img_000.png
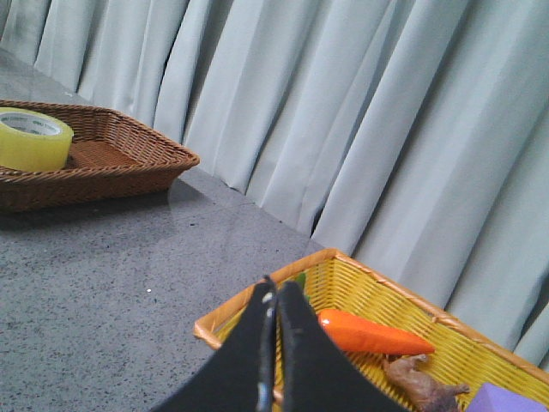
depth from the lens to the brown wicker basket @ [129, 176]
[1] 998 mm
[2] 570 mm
2
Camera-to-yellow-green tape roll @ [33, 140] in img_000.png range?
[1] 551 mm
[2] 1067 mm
1
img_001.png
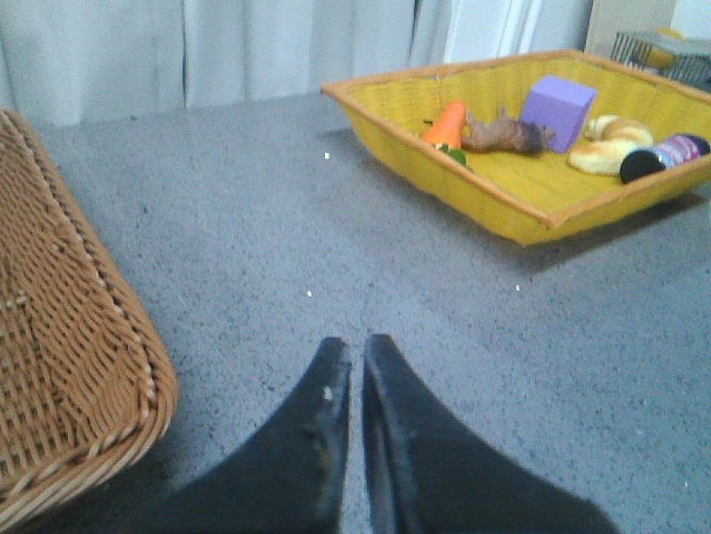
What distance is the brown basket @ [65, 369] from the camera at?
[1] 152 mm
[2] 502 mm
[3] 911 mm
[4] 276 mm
4
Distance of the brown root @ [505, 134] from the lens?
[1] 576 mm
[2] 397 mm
1
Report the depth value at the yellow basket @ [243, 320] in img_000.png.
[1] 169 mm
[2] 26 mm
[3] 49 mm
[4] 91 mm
4
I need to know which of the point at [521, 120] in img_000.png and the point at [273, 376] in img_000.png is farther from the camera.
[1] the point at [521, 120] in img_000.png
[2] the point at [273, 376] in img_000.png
1
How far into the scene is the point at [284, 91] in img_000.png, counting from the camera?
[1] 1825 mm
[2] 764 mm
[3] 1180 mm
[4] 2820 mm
2
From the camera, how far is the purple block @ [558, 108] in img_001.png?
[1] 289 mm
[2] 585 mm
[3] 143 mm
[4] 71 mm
2
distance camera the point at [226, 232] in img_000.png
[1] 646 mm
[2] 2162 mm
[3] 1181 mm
1
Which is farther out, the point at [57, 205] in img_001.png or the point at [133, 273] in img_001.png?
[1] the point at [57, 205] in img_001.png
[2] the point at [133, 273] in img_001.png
2
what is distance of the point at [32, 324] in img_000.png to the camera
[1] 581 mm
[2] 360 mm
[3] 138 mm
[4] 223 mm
2
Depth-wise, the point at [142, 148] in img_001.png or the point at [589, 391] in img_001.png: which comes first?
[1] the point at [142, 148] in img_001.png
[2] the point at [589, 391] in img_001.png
2
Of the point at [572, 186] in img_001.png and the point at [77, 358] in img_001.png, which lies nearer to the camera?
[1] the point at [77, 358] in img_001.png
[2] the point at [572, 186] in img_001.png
1
